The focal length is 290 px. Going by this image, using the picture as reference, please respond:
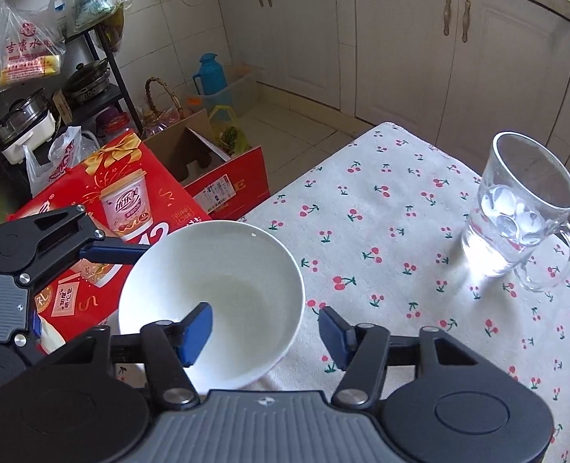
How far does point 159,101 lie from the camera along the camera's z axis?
1.33 m

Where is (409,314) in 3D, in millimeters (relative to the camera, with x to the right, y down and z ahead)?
(91, 59, 195)

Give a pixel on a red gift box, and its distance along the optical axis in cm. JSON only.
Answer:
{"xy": [118, 204], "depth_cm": 33.3}

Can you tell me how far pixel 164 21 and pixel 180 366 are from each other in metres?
1.59

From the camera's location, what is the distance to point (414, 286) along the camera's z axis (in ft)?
0.68

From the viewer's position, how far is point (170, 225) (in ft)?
0.98

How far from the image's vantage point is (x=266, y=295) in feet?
0.57

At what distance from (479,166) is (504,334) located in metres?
0.90

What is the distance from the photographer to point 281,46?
1.18 metres

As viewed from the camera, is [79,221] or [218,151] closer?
[79,221]

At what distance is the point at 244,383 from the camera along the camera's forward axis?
0.13 metres

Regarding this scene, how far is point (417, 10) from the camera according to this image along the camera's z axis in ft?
2.15

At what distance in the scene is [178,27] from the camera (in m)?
1.17

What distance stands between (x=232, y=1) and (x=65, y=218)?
152.8cm

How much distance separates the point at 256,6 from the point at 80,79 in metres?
0.85

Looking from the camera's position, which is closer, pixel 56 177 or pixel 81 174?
pixel 81 174

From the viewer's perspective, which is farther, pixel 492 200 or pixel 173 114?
pixel 173 114

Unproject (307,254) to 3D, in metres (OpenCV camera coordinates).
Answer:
(0.018, 0.018, 0.234)
